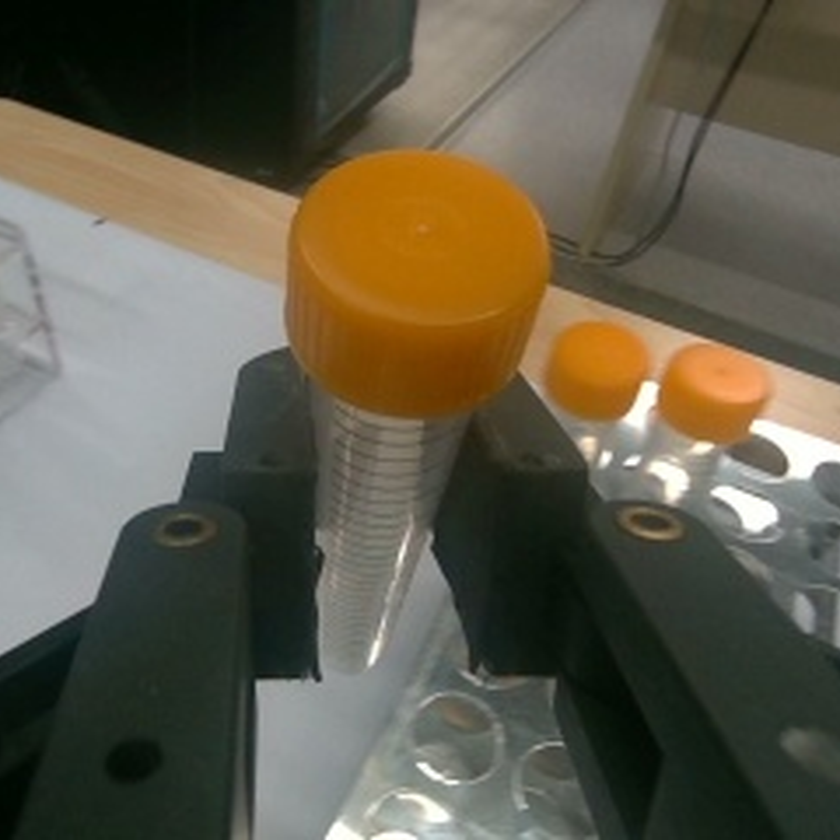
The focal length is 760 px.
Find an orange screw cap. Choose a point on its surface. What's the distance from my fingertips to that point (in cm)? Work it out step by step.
Where the fingertips would meet: at (377, 464), depth ≈ 11.2 cm
Orange screw cap: at (600, 362), depth ≈ 15.8 cm
Forward = object depth − fingertip depth = 15.8 − 11.2 = 4.6 cm
Right of the fingertips ≈ 5.0 cm
Down from the fingertips ≈ -1.8 cm
Distance = √(forward² + right² + down²) = √(4.6² + 5.0² + (-1.8)²) = 7.0 cm
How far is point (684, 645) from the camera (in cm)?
5.6
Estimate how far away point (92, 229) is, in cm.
40.3
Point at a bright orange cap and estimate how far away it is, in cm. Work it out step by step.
Pixel: (418, 250)
Opposite edges: (418, 152), (418, 414)
Span in pixels = 414 − 152 = 262 px
Real span ≈ 1.9 cm
Depth = focal length × real span ÷ span in pixels = 760 × 1.9 ÷ 262 = 5.5 cm
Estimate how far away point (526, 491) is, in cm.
7.5
